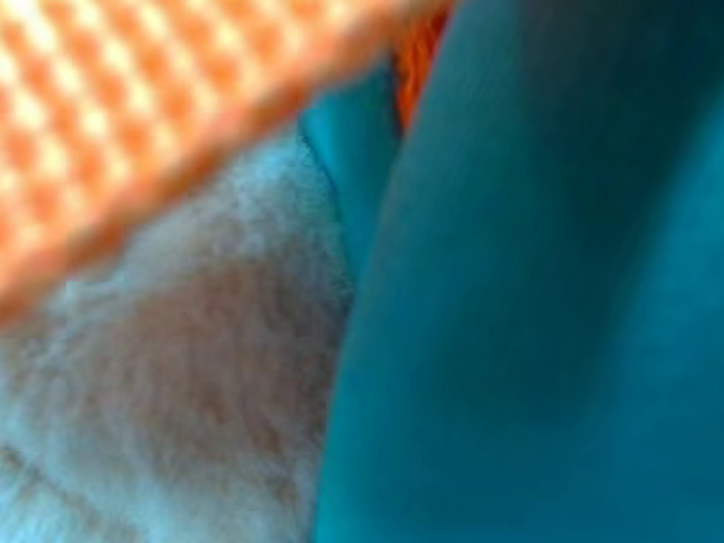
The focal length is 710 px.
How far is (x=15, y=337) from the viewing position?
0.230ft

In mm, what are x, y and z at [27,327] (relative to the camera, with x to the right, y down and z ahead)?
(-32, 5, 70)

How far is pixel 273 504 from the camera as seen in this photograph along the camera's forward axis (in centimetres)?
7.2

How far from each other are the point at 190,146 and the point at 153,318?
0.117 ft

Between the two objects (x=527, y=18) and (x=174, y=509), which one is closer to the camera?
(x=527, y=18)

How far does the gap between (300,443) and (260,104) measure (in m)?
0.042

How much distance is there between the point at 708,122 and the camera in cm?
4.0

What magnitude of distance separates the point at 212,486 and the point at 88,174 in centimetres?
4.3

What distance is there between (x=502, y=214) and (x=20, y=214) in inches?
1.11

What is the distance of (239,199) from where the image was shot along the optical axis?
72 mm

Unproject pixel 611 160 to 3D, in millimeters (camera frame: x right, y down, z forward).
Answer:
(15, -7, 42)

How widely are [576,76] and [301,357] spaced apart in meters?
0.041

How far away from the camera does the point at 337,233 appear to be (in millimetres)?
71

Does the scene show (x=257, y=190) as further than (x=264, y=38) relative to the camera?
Yes

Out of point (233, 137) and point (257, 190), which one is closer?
point (233, 137)

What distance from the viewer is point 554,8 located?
40 mm

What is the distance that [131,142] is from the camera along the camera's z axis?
3.9cm

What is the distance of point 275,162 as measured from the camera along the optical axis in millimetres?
72

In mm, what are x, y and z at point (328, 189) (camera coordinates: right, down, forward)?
(-3, -8, 72)

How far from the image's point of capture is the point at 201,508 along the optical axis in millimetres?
72

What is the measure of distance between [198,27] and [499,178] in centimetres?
2.0
